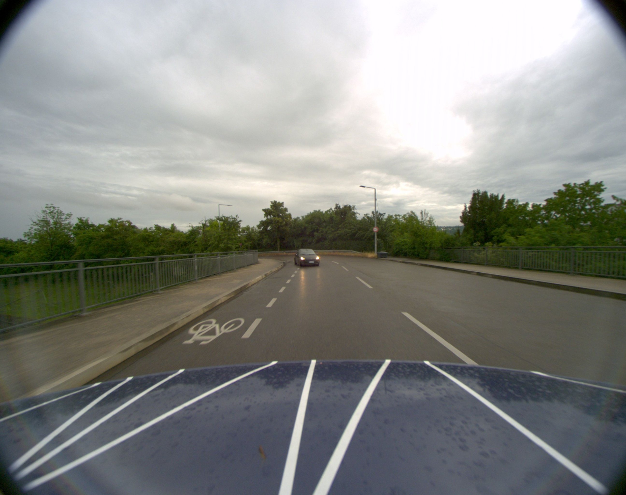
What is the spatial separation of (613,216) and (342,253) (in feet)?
78.8

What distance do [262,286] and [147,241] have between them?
31470 mm

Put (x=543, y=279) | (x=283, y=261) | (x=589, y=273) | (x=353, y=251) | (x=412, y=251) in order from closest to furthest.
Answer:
(x=543, y=279) < (x=589, y=273) < (x=412, y=251) < (x=283, y=261) < (x=353, y=251)

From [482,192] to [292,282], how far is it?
20.9 metres

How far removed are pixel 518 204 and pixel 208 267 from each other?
2146cm

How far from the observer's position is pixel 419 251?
2219 cm

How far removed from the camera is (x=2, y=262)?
151 feet

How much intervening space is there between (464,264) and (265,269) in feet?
47.1

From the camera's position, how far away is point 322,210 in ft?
161

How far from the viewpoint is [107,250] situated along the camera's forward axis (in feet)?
111

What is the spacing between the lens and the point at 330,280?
34.7 feet

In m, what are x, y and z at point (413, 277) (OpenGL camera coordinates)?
(5.13, -1.43, -11.40)

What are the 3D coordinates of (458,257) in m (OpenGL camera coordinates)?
(10.94, -0.56, -16.68)

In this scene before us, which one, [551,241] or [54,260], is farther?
[54,260]

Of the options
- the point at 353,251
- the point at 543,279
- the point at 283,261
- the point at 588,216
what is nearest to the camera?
the point at 543,279

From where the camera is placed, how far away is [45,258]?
39409 millimetres

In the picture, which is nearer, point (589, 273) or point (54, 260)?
point (589, 273)

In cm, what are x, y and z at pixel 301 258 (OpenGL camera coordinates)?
(-101, -72, -1786)

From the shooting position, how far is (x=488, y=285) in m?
9.08

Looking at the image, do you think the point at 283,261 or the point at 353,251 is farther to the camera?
the point at 353,251

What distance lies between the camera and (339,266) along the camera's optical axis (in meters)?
17.8

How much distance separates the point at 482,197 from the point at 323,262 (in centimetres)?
1623

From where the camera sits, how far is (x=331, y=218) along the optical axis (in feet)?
141
